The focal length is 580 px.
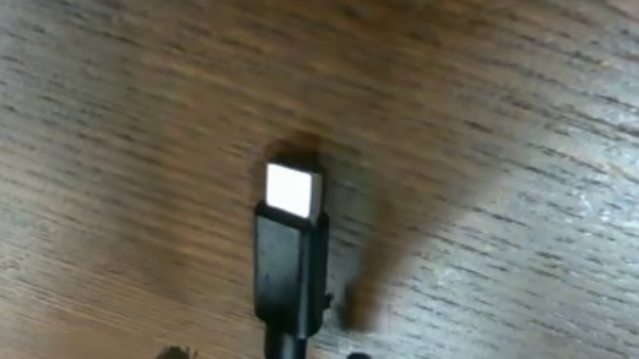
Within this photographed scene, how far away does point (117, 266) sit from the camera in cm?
9.8

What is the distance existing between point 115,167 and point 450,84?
1.93 inches

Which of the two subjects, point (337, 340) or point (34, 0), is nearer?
point (34, 0)

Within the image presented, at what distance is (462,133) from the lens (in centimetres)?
7.2

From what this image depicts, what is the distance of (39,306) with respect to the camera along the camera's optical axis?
4.33 inches

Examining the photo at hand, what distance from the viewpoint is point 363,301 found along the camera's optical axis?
94 mm

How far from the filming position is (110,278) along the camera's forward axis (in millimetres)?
101

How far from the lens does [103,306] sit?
0.11 meters

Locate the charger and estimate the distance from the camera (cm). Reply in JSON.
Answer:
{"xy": [292, 250], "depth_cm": 7.9}

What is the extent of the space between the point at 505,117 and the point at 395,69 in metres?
0.01

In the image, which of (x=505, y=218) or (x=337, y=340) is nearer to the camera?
(x=505, y=218)

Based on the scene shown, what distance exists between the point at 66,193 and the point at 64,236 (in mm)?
11

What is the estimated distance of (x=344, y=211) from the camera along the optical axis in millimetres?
83

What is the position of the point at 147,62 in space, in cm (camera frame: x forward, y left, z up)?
(7.1, 2.2, 1.5)

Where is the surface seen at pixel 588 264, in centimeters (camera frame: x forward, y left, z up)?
(8.2, -3.7, -1.2)

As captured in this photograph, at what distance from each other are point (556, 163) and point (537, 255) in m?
0.02

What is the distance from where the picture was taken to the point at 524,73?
6.6cm
